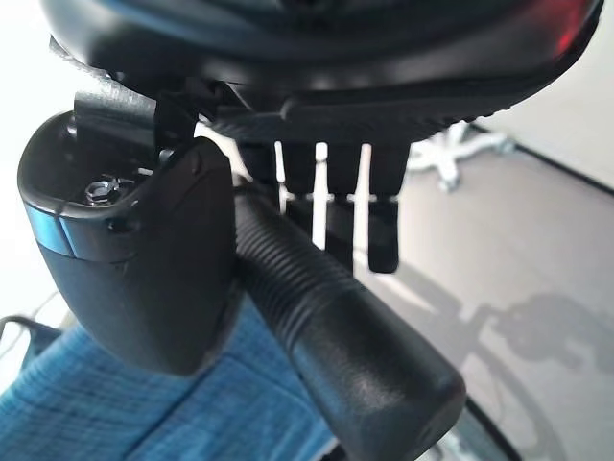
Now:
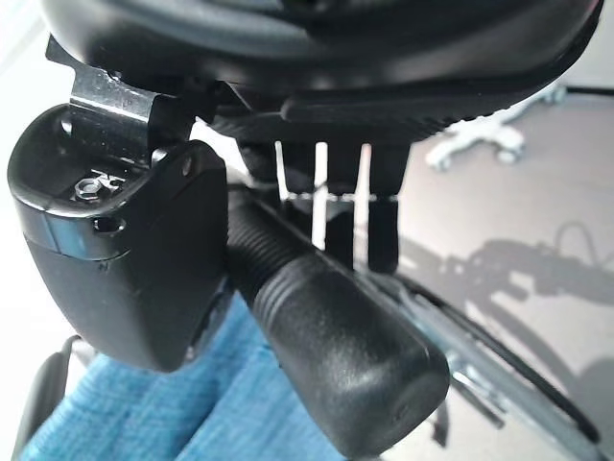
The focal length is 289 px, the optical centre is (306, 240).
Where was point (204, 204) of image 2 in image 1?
on the gripper
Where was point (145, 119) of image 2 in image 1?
moved
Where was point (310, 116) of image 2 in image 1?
on the gripper
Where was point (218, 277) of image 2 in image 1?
on the gripper
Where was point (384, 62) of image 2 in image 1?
on the gripper
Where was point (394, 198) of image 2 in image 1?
on the gripper
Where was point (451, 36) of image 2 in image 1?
on the gripper
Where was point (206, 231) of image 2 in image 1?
on the gripper
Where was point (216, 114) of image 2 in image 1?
on the gripper
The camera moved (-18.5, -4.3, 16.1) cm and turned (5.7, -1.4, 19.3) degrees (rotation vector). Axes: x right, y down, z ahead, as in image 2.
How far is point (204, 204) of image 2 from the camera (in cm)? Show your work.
In image 1: it moves with the camera, so can't triangulate
Depth ≈ 7.0 cm
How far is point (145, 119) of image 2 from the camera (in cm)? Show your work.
In image 1: it moved, so can't triangulate
Depth ≈ 5.6 cm
